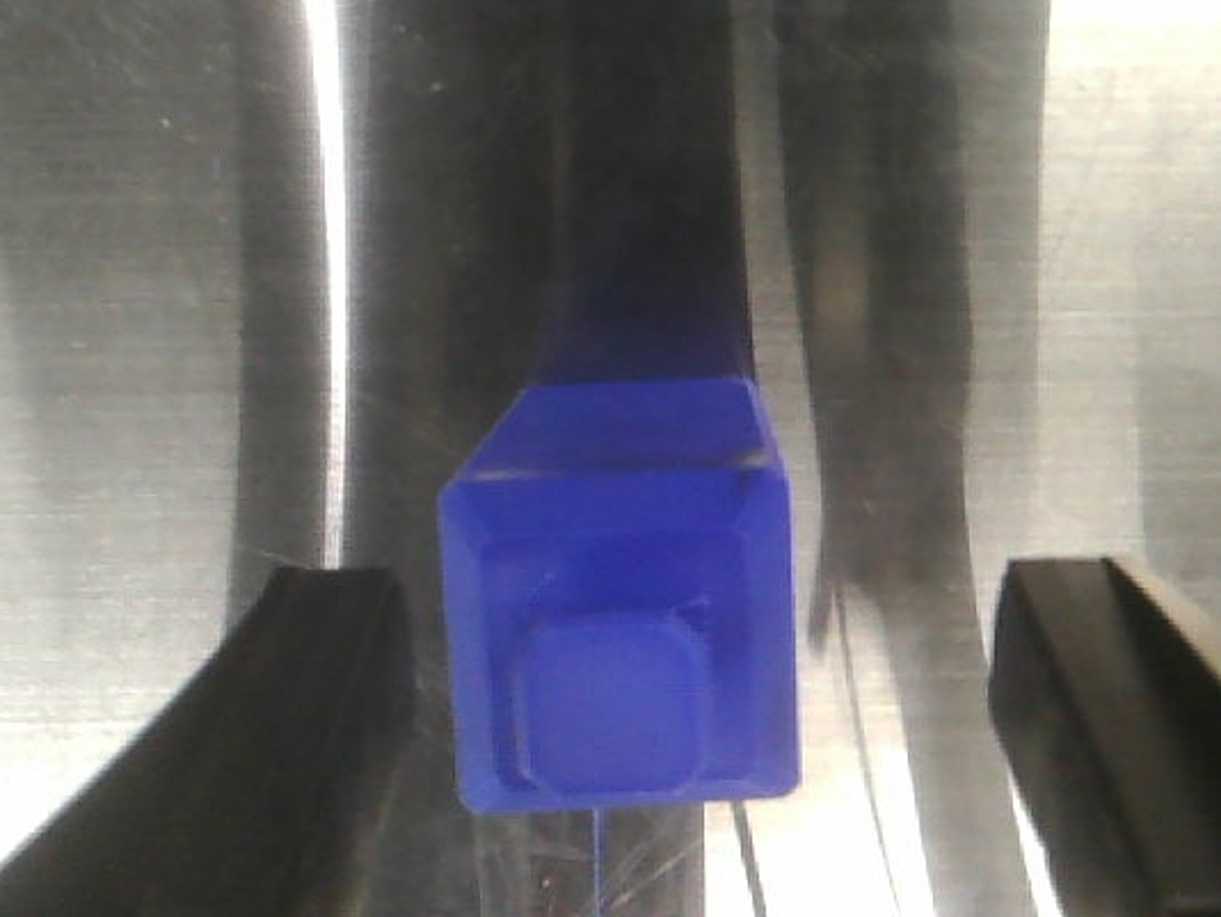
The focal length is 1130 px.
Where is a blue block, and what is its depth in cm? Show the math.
Location: (616, 527)
Endpoints: (447, 603), (789, 584)
Size in the image = sqrt((789 - 447)**2 + (603 - 584)**2) = 343 px
Actual size ~ 4.4 cm
Depth = focal length * actual size / size in the image = 1130 * 4.4 / 343 = 14.5 cm
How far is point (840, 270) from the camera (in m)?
0.214
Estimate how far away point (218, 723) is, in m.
0.088
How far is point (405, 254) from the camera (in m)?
0.213
